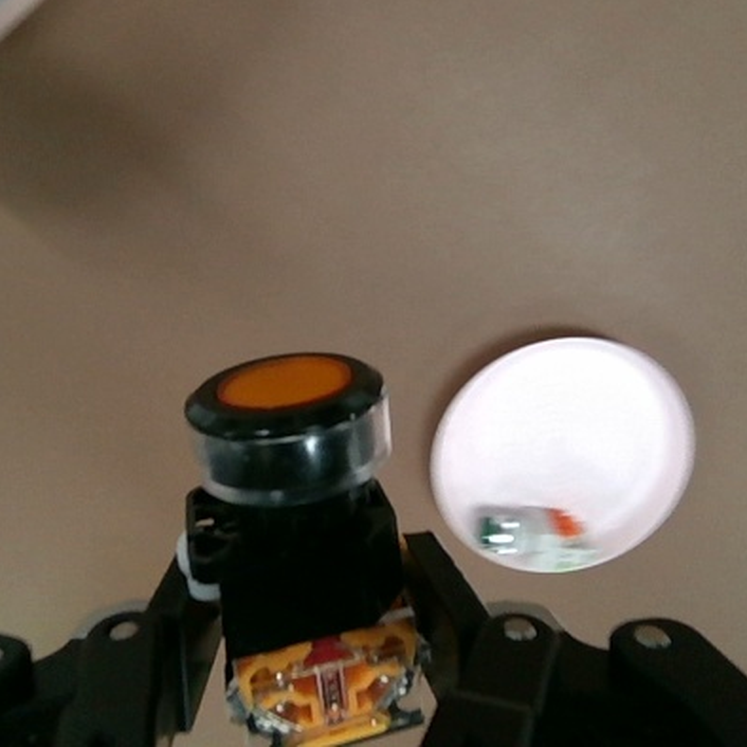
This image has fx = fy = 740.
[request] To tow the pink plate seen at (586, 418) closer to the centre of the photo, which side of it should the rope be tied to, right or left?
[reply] left
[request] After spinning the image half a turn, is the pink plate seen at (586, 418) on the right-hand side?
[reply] no
